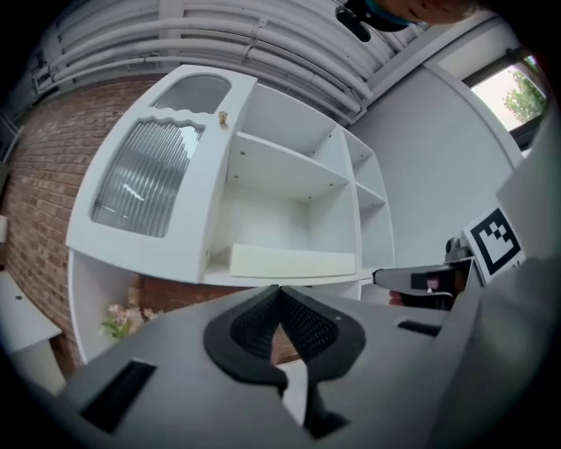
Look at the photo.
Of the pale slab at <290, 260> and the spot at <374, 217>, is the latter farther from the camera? yes
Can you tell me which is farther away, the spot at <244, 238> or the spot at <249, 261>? spot at <244, 238>
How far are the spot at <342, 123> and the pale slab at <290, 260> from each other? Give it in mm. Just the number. 1655
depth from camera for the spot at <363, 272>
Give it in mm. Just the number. 351
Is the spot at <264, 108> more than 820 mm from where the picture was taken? no
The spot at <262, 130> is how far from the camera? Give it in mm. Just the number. 567
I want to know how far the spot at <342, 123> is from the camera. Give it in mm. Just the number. 1189
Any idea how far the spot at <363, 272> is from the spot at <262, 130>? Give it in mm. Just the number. 728
